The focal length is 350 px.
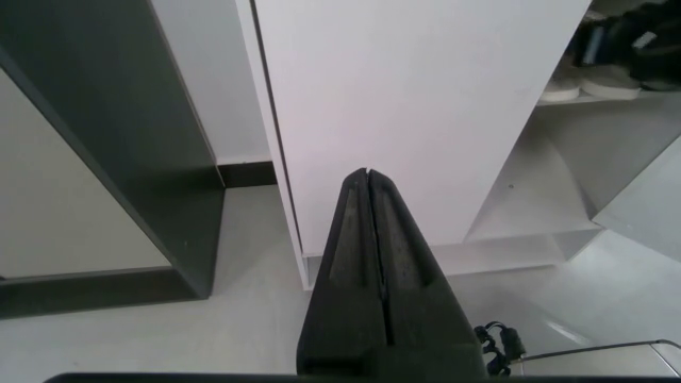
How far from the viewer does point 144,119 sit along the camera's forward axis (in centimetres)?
35.6

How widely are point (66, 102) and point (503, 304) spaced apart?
54.4 centimetres

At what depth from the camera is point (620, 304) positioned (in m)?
0.492

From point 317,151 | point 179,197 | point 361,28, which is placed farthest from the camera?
point 179,197

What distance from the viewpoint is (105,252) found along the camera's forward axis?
0.378m

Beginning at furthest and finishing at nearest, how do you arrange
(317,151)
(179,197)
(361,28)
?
(179,197)
(317,151)
(361,28)

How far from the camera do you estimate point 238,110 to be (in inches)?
19.76

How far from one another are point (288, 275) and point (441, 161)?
30.1 cm

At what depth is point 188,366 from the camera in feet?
1.476

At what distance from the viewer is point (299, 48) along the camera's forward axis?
216 millimetres

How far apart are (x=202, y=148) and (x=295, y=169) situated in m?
0.276

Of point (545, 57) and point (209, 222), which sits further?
point (209, 222)

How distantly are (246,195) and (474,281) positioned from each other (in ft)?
1.281

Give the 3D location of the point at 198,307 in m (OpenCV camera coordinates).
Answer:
(-0.198, 0.155, 0.487)

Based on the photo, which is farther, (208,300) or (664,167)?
(208,300)

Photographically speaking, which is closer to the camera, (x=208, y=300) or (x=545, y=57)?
(x=545, y=57)

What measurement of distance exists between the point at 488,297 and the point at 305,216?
31.4 cm

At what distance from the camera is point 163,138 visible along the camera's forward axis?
1.297 feet

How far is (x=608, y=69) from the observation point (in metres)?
0.336

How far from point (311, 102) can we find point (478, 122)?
13.4 centimetres

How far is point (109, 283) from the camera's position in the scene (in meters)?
0.453

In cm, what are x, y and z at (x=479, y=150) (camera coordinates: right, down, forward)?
(12.2, -4.1, 30.1)

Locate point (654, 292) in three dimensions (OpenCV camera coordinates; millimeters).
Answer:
(462, 138, 503)
